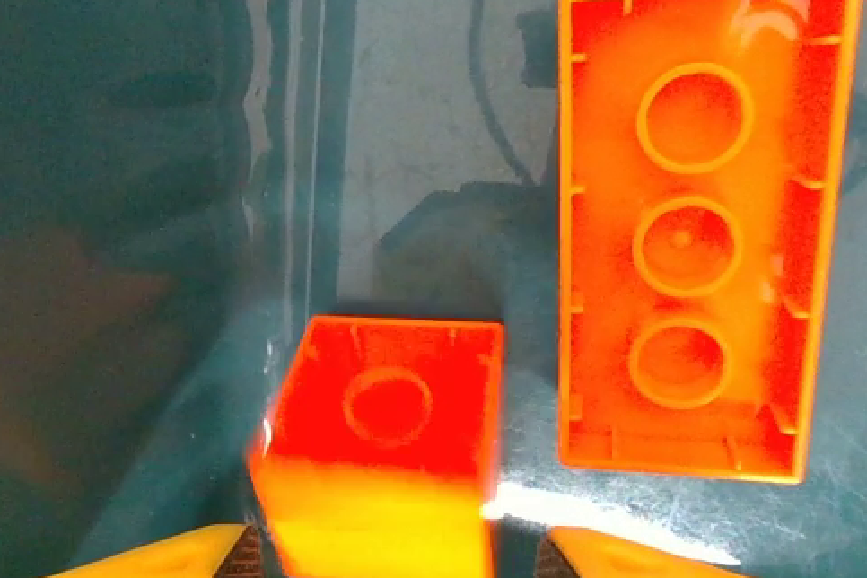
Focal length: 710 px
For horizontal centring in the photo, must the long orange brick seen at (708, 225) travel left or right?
Left.
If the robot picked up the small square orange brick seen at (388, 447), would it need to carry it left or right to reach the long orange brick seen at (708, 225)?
Right.
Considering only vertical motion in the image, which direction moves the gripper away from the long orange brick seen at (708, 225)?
Down.
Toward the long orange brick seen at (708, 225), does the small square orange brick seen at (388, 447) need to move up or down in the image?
Up.
